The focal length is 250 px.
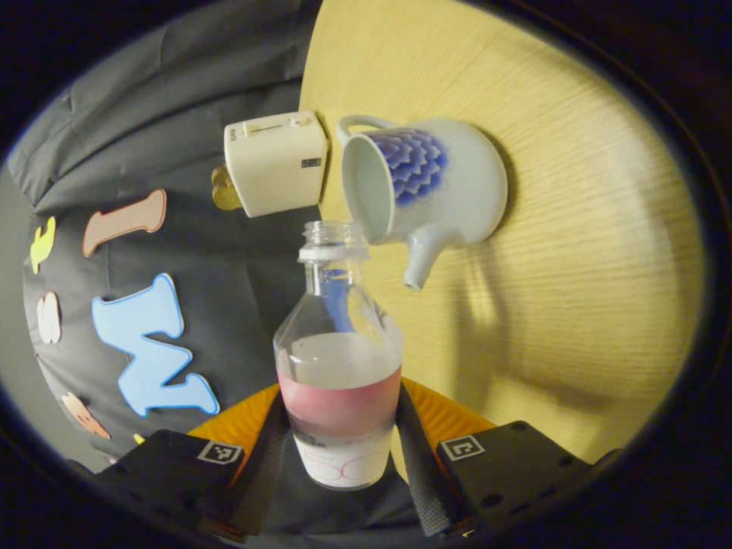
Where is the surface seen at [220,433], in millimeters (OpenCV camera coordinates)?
(-57, 76, 67)

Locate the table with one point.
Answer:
(578, 252)

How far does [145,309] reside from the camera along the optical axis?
386 mm

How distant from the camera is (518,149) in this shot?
94 millimetres

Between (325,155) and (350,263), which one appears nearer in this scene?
(350,263)

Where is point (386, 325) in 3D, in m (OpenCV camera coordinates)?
(0.009, 0.025, 0.104)

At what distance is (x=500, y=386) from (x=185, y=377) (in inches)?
23.23

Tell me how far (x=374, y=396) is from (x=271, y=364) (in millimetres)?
462

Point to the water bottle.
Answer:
(337, 359)

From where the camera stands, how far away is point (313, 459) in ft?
0.318

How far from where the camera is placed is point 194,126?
46.9 centimetres

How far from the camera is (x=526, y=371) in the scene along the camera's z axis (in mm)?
135

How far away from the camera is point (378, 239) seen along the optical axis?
0.127m

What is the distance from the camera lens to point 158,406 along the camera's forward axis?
1.142ft

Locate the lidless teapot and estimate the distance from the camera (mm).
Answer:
(422, 191), 94 mm

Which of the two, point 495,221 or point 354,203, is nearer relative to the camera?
point 495,221

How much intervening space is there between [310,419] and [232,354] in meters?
0.459

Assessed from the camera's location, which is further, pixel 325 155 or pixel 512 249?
pixel 325 155

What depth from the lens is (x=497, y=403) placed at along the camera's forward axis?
0.535 ft

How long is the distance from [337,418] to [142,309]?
23.09 inches
